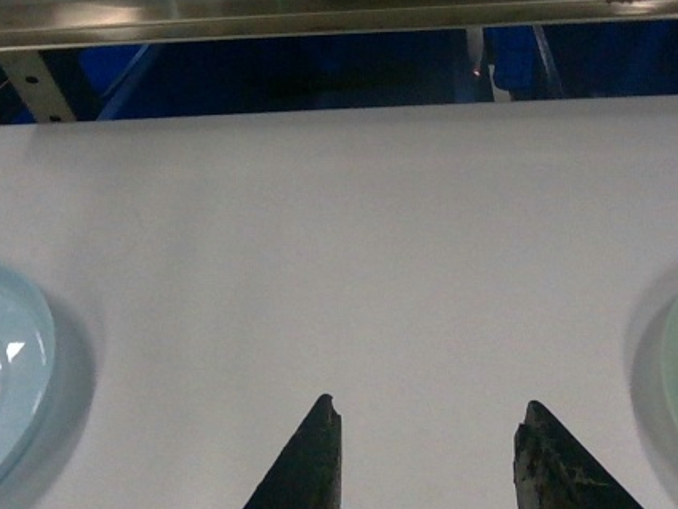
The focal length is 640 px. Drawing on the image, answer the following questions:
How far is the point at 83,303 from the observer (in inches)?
16.04

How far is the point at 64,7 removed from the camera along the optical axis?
431mm

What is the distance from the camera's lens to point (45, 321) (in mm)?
390

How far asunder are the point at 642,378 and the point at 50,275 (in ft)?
1.204

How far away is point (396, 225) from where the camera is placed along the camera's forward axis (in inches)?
16.66

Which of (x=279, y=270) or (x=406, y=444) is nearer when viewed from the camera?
(x=406, y=444)

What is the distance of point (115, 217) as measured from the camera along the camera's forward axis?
456 mm

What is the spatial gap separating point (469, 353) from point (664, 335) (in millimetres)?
105

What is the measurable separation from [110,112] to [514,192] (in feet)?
1.263

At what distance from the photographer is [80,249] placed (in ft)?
1.439

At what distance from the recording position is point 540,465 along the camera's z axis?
8.4 cm

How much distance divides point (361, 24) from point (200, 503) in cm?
31.0

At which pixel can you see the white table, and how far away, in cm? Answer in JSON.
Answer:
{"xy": [375, 246], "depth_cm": 41.4}

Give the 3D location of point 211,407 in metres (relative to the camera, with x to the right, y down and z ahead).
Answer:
(-0.071, 0.085, 0.353)

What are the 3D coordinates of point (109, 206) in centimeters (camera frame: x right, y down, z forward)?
(-16.4, -3.4, 46.4)

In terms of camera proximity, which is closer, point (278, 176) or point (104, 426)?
point (104, 426)

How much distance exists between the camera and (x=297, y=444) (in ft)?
0.277

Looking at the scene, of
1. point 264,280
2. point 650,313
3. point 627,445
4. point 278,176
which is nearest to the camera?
point 627,445
